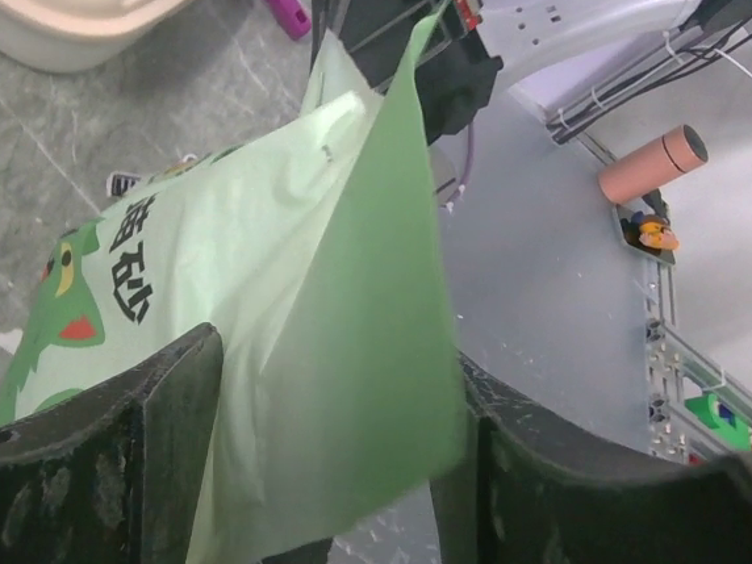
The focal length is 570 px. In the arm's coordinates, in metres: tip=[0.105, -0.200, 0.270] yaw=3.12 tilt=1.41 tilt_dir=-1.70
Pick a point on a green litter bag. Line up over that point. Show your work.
Green litter bag: pixel (275, 242)
Going straight down, the gripper lands at: (318, 331)
Error right in the picture ~ -0.012 m
Error up in the picture ~ 0.027 m
Picture right, in the arm's axes = (cos(yaw), sin(yaw)) = (cos(3.12), sin(3.12)) = (-1.000, 0.022)
Picture up, in the arm's axes = (-sin(yaw), cos(yaw)) = (-0.022, -1.000)
Move = error right * picture right + error up * picture up = -0.012 * (-1.000, 0.022) + 0.027 * (-0.022, -1.000) = (0.011, -0.027) m
Goal = tip + move = (0.105, -0.200) + (0.011, -0.027) = (0.116, -0.227) m
Length of the move = sqrt(0.011**2 + (-0.027)**2) = 0.029 m
Already lined up (within 0.02 m)? 0.029 >= 0.02, so no
